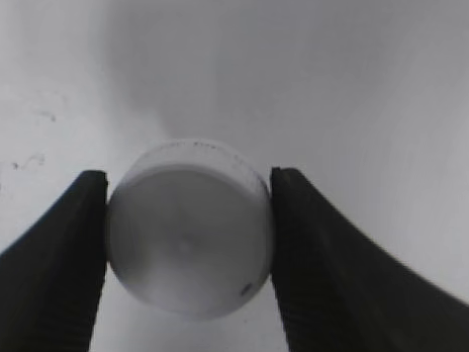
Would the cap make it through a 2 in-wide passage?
yes

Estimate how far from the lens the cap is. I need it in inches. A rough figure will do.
Roughly 4 in from the viewpoint.

